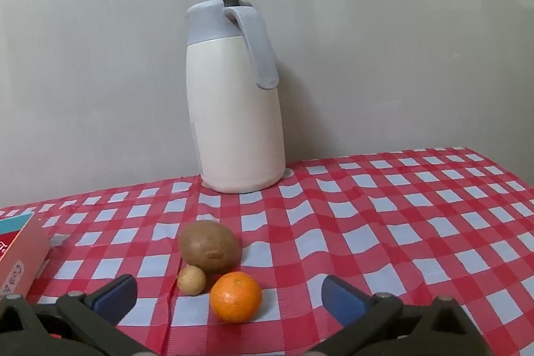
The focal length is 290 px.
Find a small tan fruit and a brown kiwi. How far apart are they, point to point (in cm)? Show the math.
Small tan fruit: pixel (191, 280), depth ~ 22.3 cm
Brown kiwi: pixel (209, 246), depth ~ 23.5 cm
Offset in the image plane ~ 3.0 cm
Depth offset = 23.5 - 22.3 = 1.2 cm
Total distance = sqrt(offset in the image plane**2 + depth offset**2) = sqrt(3.0**2 + 1.2**2) = 3.2 cm
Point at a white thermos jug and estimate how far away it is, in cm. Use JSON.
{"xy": [235, 102], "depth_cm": 32.6}
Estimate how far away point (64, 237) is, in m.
0.352
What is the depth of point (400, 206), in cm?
29.8
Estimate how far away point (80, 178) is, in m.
0.524
